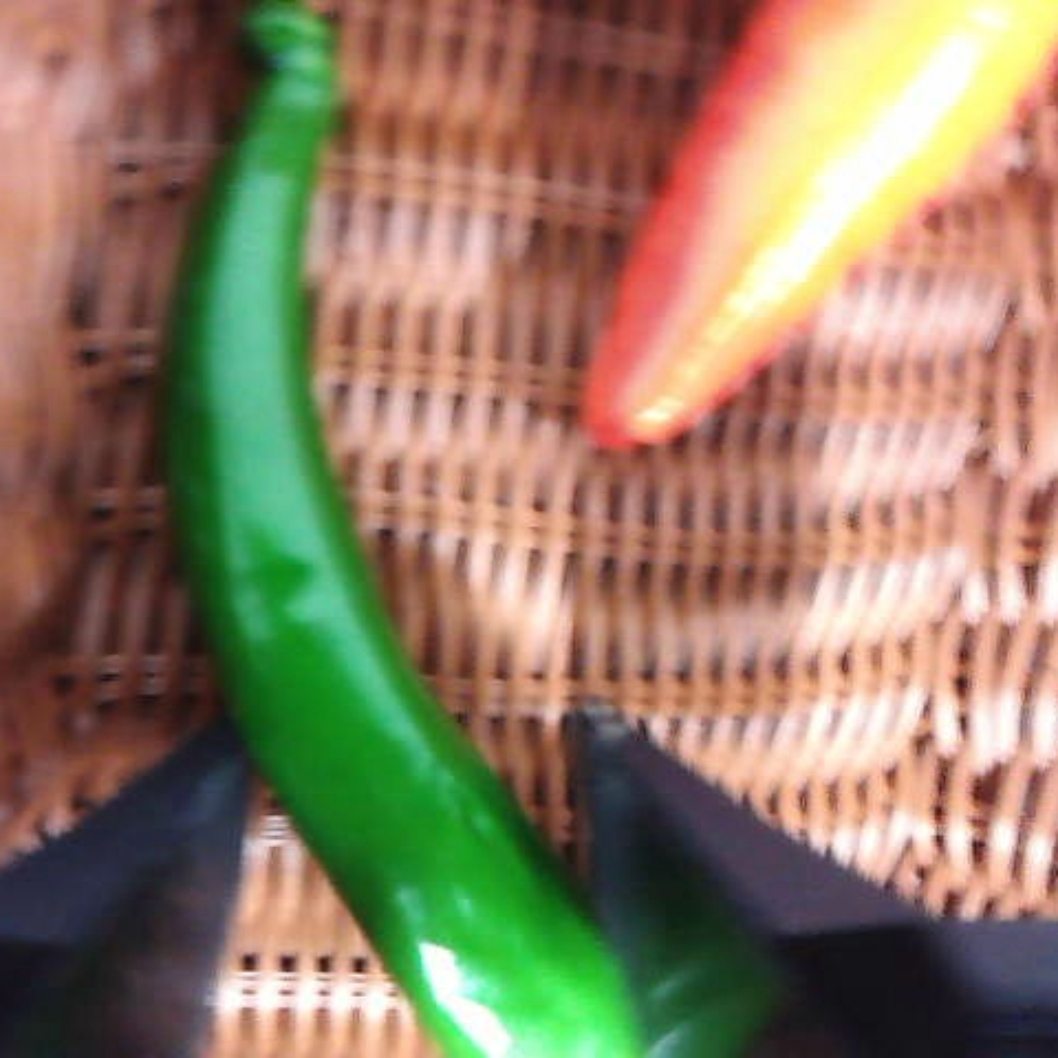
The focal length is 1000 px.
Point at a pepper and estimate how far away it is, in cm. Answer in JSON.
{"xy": [849, 104], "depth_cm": 10.9}
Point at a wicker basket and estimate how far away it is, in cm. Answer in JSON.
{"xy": [838, 594], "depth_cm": 14.4}
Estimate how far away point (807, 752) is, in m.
0.15
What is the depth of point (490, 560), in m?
0.14
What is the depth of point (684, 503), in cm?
13.9
